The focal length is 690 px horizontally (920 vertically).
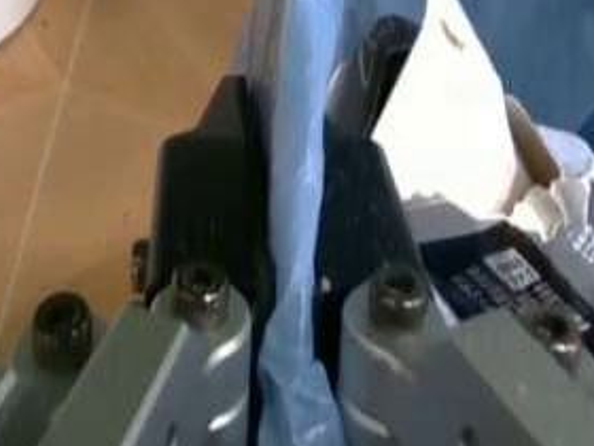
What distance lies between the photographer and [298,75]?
10.1 centimetres

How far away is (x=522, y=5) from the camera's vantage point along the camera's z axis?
0.215 meters

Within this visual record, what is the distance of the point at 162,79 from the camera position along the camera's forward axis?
661mm

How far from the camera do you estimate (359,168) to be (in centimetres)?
11.3

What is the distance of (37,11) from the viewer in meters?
0.634

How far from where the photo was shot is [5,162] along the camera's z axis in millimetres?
536

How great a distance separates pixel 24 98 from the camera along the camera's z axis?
1.893 feet

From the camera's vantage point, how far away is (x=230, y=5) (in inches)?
30.09
